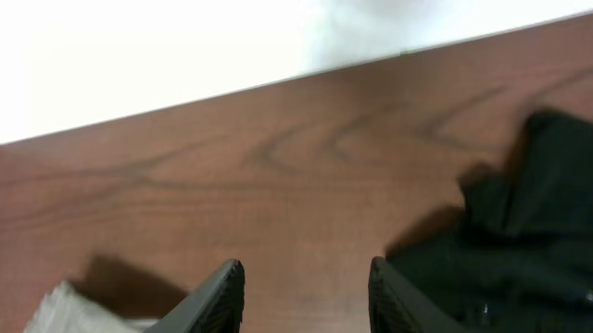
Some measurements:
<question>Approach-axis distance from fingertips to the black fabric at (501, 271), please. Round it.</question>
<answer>0.13 meters.</answer>
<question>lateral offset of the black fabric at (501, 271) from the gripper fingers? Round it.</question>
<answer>0.18 meters right.</answer>
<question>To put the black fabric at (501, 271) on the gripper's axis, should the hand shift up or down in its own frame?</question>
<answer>Down.</answer>
